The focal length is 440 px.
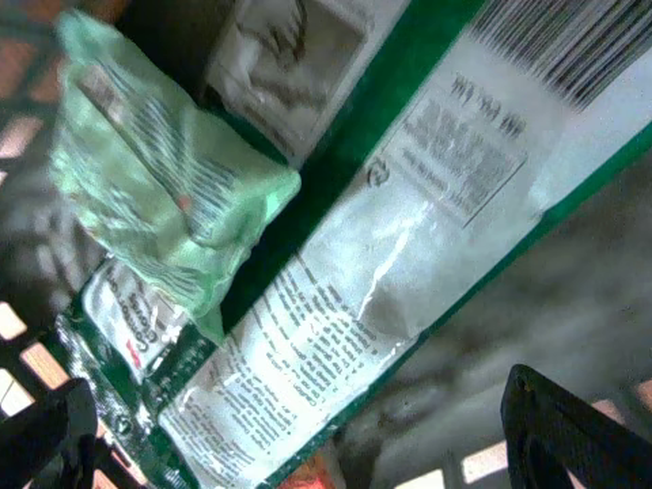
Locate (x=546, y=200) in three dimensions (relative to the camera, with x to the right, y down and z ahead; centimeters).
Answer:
(6.0, -1.2, 12.5)

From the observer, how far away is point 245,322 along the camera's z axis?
0.572ft

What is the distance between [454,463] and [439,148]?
15.3 centimetres

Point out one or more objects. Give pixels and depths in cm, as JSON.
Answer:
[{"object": "pale green pouch", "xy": [159, 177], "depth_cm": 16.6}, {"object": "barcode", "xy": [587, 49], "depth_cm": 11.5}, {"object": "long green-and-white packet", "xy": [397, 243], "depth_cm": 14.4}]

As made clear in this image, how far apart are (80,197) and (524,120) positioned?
170 mm

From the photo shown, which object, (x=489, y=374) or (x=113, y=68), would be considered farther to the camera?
(x=489, y=374)

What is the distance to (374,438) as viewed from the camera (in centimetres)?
23.0

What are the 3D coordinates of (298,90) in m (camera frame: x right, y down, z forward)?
(-0.010, -0.056, 0.160)

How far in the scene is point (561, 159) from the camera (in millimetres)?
122

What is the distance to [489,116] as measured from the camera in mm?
126

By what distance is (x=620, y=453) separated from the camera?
63 millimetres

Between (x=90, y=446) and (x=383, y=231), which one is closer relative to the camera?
(x=90, y=446)

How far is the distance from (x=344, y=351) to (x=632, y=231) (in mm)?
121

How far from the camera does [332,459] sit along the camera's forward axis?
237 millimetres

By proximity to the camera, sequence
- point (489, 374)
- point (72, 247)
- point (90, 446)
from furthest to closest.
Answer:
point (72, 247) > point (489, 374) > point (90, 446)

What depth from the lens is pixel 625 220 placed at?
7.00 inches

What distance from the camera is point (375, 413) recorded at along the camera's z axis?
22.6 centimetres
